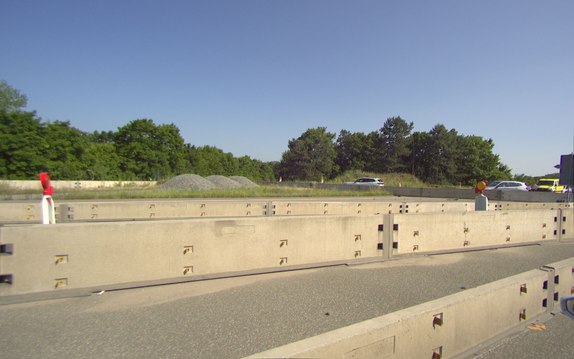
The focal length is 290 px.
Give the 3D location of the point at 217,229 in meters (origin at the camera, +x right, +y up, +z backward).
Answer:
(-1.07, -0.69, -4.39)

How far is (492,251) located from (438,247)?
1.55 metres

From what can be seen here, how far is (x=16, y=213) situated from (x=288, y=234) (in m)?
7.80

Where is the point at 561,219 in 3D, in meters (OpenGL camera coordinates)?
(7.64, -1.01, -8.24)

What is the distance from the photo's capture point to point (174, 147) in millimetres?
54472

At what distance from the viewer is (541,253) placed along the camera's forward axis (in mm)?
6491

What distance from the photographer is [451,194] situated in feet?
85.9

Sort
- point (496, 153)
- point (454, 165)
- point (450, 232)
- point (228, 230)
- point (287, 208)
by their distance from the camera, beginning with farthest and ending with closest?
1. point (496, 153)
2. point (454, 165)
3. point (287, 208)
4. point (450, 232)
5. point (228, 230)

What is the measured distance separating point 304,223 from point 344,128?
62.2 metres

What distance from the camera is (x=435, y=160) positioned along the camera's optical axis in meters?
48.1

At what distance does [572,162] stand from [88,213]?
90.2ft

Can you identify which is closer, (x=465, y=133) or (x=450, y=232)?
(x=450, y=232)

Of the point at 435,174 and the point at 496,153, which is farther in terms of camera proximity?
the point at 496,153

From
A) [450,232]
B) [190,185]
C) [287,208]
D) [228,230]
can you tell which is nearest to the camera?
[228,230]

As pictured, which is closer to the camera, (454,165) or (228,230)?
(228,230)

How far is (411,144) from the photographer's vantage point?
179 feet

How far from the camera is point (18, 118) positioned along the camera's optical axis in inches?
1312

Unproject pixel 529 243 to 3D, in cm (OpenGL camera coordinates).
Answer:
(612, -150, -750)

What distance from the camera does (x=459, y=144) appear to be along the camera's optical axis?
52.3 meters

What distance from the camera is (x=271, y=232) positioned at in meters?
4.77

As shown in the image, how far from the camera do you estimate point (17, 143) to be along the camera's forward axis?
31873 mm

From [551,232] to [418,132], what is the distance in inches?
1962

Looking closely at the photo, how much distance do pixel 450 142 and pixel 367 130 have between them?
16.5m
